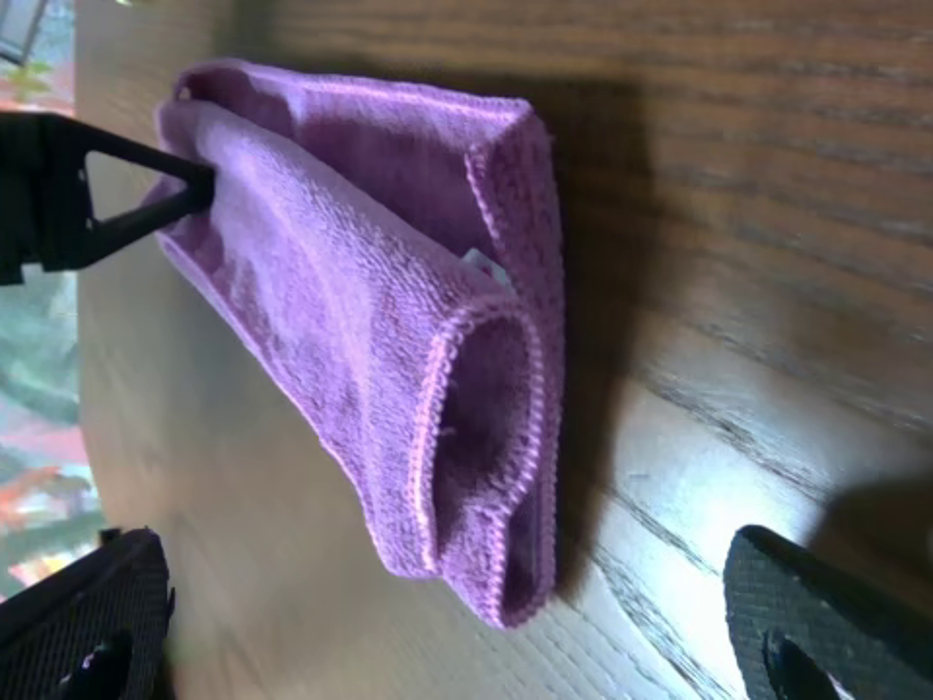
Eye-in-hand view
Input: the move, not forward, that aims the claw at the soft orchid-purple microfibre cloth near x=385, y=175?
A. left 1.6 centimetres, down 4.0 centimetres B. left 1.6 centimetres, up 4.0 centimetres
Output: B. left 1.6 centimetres, up 4.0 centimetres
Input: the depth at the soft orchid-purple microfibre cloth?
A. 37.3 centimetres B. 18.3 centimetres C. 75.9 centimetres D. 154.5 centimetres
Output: B. 18.3 centimetres
